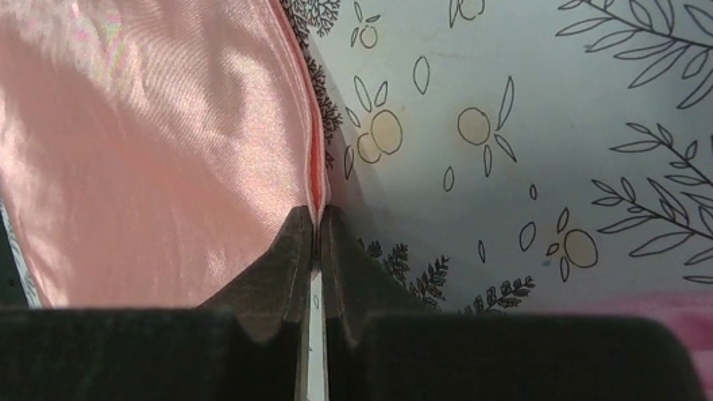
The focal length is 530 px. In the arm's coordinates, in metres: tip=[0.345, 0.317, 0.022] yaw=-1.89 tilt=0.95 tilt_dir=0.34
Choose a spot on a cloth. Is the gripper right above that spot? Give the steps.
Cloth: at (123, 57)
Spot straight below the gripper: (322, 218)
Offset right in the image ≈ -0.099 m
Offset up in the image ≈ 0.044 m
Image right, in the arm's axes = (cos(yaw), sin(yaw)) = (cos(-1.89), sin(-1.89)) = (-0.314, -0.949)
Image up, in the arm's axes = (-sin(yaw), cos(yaw)) = (0.949, -0.314)
Move = offset right · image right + offset up · image up = -0.099 · (-0.314, -0.949) + 0.044 · (0.949, -0.314) = (0.073, 0.080) m
Goal = tip + move = (0.345, 0.317) + (0.073, 0.080) = (0.418, 0.397) m
Length of the move = √(0.073² + 0.080²) = 0.108 m
Lined up (within 0.02 m)? 0.108 ≥ 0.02, so no
